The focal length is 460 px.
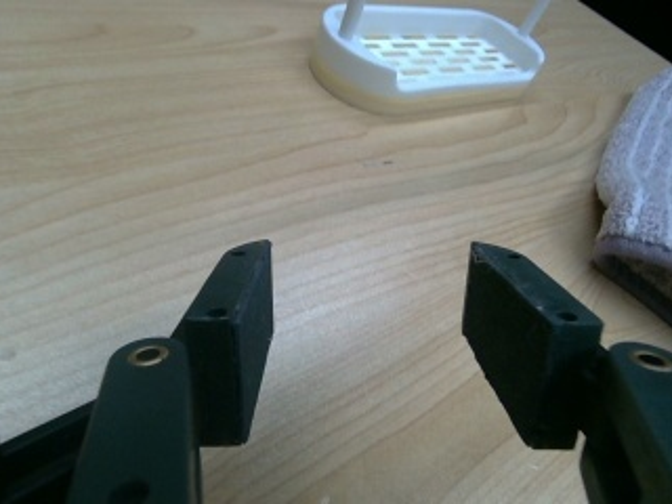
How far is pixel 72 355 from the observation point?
11.7 centimetres

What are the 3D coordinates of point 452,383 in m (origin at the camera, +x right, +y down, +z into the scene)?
(0.037, 0.042, 0.147)

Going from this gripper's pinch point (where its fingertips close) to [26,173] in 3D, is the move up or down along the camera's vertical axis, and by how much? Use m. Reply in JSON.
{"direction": "up", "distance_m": 0.034}

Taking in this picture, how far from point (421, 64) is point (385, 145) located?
72 millimetres

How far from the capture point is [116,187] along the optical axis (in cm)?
15.5

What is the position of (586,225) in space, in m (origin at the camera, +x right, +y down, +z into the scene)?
(0.125, -0.013, 0.229)

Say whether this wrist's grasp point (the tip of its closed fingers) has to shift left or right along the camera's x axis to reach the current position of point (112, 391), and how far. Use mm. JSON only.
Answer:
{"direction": "left", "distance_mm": 36}

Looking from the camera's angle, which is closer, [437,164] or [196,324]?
[196,324]

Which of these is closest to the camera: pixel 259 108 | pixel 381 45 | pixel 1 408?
pixel 1 408

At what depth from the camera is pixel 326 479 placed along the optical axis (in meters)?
0.12

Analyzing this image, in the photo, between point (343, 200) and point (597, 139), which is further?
point (597, 139)

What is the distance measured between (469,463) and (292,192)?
0.368ft

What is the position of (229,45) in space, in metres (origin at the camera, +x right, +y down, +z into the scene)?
(-0.055, -0.108, 0.236)

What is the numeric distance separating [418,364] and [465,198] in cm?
9.4

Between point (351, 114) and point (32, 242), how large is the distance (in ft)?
0.50

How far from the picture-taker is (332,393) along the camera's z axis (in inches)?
5.21

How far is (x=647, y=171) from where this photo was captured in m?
0.26

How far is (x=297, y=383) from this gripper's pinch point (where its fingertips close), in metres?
0.04

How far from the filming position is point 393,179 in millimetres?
204

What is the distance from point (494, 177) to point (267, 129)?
115 millimetres

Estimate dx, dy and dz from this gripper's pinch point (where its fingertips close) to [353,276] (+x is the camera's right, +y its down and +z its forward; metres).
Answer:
(-0.001, 0.001, 0.049)

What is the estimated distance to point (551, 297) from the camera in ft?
0.25

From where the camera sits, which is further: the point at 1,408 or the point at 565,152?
the point at 565,152

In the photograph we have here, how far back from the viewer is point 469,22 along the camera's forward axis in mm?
312

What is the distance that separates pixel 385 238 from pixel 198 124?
91 millimetres

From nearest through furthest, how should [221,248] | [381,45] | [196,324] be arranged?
[196,324] → [221,248] → [381,45]

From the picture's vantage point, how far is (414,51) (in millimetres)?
267
